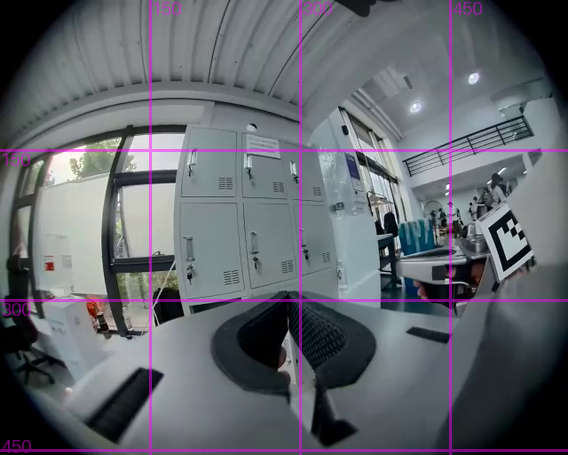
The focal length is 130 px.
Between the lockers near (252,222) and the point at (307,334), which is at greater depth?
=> lockers near (252,222)
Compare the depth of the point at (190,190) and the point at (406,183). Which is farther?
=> point at (406,183)
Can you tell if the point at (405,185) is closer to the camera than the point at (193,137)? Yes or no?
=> no
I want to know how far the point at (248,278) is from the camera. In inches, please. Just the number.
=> 23.2
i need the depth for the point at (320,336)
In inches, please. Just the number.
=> 2.6
